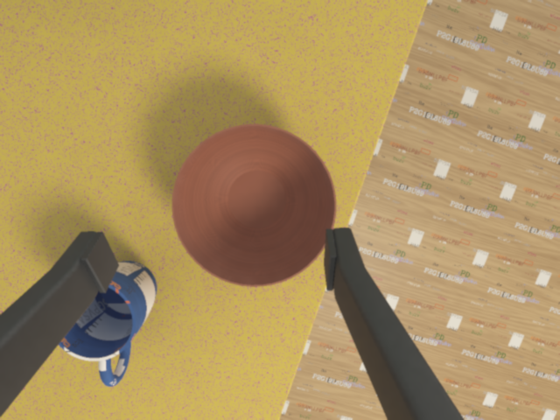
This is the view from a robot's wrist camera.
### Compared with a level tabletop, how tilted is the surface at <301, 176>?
approximately 48 deg

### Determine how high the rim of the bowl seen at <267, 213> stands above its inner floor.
approximately 6.3 centimetres

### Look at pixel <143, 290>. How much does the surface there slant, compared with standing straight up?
approximately 3 deg

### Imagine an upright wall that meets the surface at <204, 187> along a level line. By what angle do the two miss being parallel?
approximately 40 deg

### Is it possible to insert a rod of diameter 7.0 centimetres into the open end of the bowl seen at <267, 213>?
yes

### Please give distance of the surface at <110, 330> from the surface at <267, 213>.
approximately 18.7 centimetres

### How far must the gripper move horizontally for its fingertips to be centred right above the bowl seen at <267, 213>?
approximately 1.1 centimetres

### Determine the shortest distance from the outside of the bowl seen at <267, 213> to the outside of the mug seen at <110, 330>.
approximately 5.9 centimetres

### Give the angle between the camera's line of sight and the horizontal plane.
approximately 82 deg

